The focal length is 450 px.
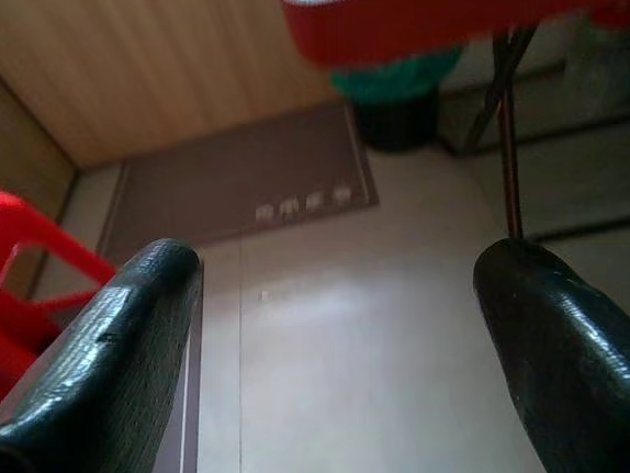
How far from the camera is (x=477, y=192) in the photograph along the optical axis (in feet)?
2.910

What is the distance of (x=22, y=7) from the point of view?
2.931 ft

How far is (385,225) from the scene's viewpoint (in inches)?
35.07

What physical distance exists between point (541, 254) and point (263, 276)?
0.813m

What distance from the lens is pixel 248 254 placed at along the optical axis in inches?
36.06

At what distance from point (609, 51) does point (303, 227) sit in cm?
75.2

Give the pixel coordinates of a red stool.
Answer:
[2,266]

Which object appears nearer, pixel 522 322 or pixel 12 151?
pixel 522 322

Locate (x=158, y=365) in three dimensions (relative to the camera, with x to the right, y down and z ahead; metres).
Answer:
(-0.026, 0.021, 0.073)

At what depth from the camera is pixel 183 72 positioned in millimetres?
1046

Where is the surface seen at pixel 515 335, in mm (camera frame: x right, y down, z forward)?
(37, 18, 82)

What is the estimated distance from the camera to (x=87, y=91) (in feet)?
3.435

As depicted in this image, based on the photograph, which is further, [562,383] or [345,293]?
[345,293]

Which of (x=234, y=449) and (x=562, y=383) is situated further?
(x=234, y=449)

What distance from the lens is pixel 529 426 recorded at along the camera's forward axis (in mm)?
79

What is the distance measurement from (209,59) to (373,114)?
0.405 metres

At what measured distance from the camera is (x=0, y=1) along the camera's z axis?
0.882 m

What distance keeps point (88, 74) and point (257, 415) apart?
835 mm
